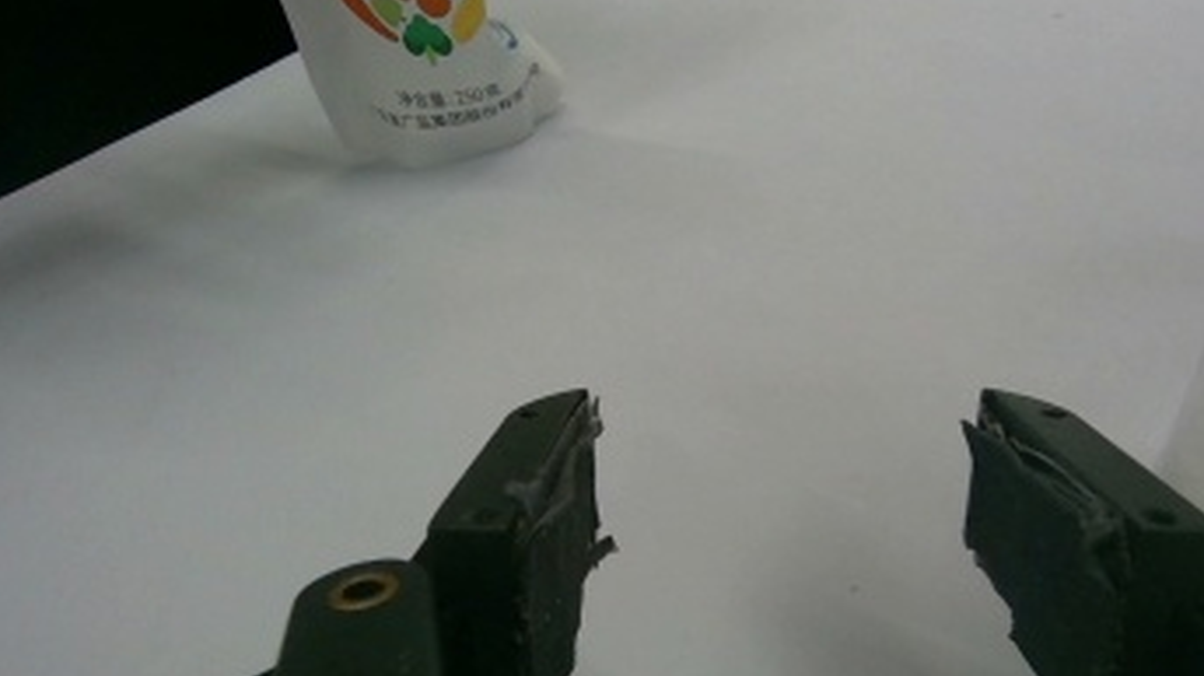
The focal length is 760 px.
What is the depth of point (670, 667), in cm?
13.6
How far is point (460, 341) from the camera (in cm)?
20.7
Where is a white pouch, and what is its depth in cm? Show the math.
Location: (435, 78)
Opposite edges: (309, 75), (558, 75)
Apparent size = 558 − 309 = 249 px
True size ≈ 8.3 cm
Depth = focal length × true size / apparent size = 760 × 8.3 / 249 = 25.3 cm
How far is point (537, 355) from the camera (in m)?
0.199
